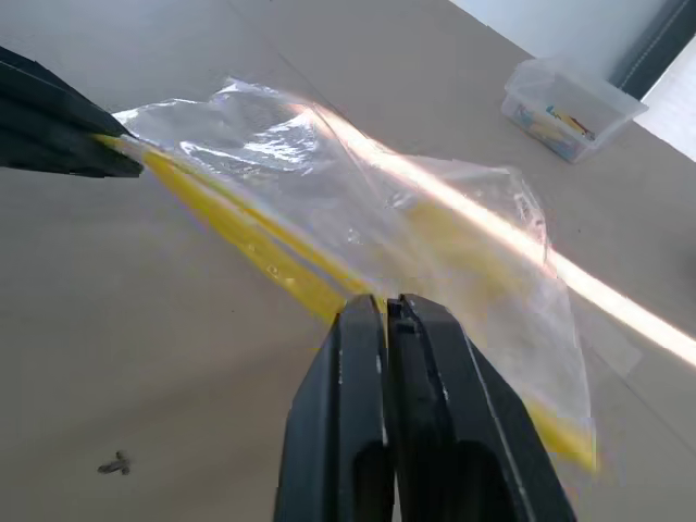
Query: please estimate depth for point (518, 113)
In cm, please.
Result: Point (518, 113) sits about 40.7 centimetres away.
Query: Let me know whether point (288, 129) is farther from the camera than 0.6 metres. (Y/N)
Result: N
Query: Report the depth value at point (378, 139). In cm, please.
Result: I'd say 31.9 centimetres.
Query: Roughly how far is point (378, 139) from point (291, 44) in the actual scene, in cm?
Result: approx 14.9 centimetres
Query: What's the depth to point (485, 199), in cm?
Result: Close to 28.4 centimetres.
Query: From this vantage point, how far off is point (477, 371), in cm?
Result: I'd estimate 6.8 centimetres.
